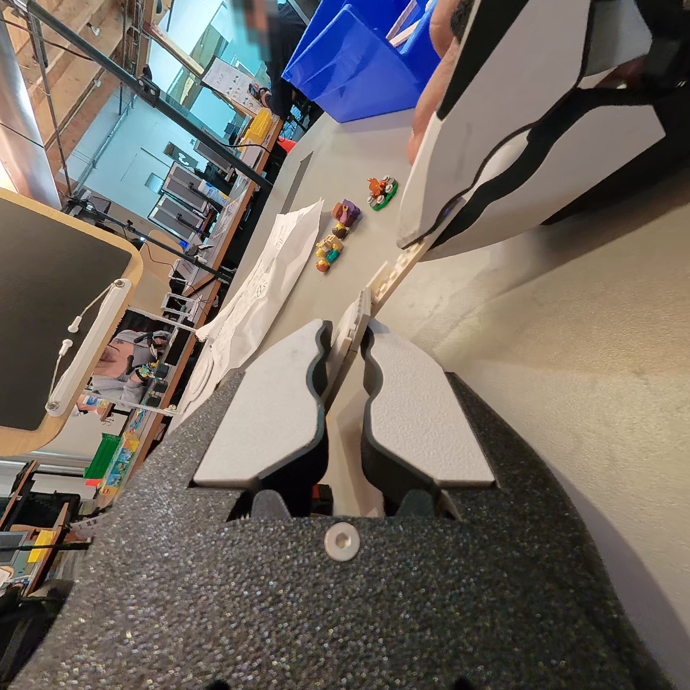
Query: Tell me the distance from the viewpoint to the point at (41, 190).
Result: 13.6 feet
Query: Check whether the distance from the camera to the point at (196, 558) is below 0.09 feet. Answer yes or no.
Result: no
Query: How far does the point at (293, 502) lie from the point of view of this shot?
Result: 0.5 feet
Query: Estimate how far the point at (41, 190) lies from the point at (426, 517) in the physical scene.
Result: 20.9 feet
Query: What distance is the point at (79, 525) from the camera at?
Result: 10.0 feet
Query: What's the camera's distance to the point at (24, 594)?
Result: 9.1 feet
Query: the camera and the point at (426, 517) less than 0.08 feet apart? Answer yes or no.
Result: no
Query: If I'm looking through this camera, how far away is the point at (102, 4)?
Result: 15.6 feet
